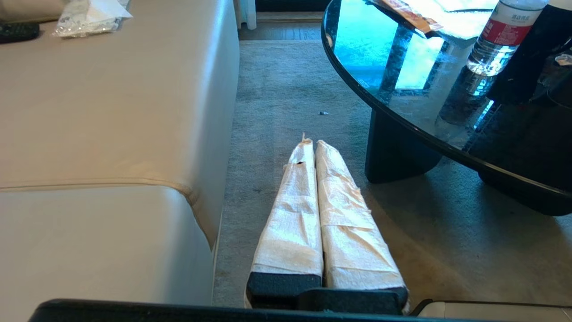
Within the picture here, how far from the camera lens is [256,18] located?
1.682 meters

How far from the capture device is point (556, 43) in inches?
21.21

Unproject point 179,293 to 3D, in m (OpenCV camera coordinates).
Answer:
(-0.130, 0.156, 0.349)

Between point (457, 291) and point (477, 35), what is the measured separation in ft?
1.993

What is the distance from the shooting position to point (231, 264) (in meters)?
0.751

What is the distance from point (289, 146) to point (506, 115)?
65.0cm

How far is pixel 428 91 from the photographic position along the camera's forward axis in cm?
51.0

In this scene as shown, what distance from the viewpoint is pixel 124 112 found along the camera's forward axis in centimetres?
47.0

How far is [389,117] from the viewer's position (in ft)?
1.551

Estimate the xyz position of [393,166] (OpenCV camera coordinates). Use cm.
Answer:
(31.4, 0.3, 84.6)

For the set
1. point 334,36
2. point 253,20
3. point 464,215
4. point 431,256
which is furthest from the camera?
point 253,20

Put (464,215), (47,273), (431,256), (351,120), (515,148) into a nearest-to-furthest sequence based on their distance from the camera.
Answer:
(47,273), (515,148), (431,256), (464,215), (351,120)

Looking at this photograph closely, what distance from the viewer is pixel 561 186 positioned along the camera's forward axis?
37.5 cm

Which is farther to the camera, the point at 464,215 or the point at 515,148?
the point at 464,215

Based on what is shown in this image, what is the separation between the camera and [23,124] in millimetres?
457

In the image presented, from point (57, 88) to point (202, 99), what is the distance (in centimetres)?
25.8

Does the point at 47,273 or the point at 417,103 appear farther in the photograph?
the point at 417,103

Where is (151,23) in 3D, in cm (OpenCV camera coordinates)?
(-30.4, -31.8, 64.4)

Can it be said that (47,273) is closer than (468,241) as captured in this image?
Yes

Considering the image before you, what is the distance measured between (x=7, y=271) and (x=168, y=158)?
21.0 cm

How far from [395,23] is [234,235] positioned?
0.676 metres

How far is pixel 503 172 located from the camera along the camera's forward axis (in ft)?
1.272

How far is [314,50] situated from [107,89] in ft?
3.724
